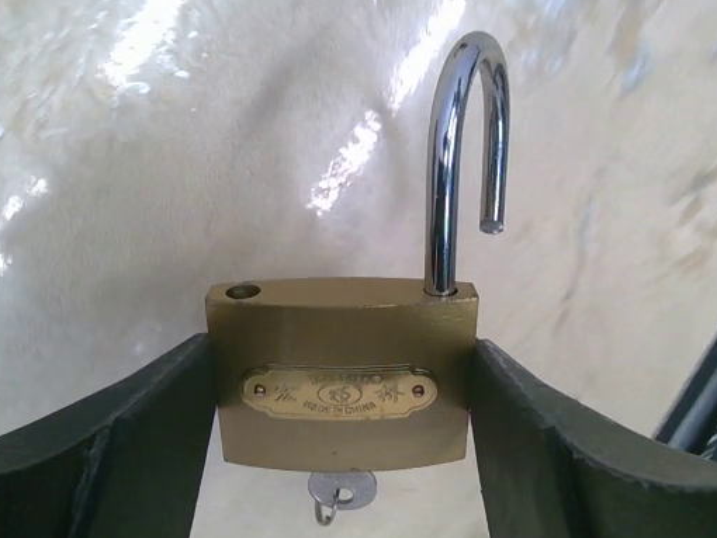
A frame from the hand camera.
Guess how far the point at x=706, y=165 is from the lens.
0.254 metres
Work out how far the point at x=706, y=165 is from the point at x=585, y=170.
0.074 metres
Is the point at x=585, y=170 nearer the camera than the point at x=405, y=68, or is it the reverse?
the point at x=405, y=68
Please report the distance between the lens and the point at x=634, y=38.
0.222 metres
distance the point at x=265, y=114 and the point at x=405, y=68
0.053 metres
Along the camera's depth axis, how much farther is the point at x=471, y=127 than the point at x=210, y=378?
0.070 metres
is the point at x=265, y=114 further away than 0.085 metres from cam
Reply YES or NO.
YES
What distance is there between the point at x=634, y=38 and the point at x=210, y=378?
0.213 metres
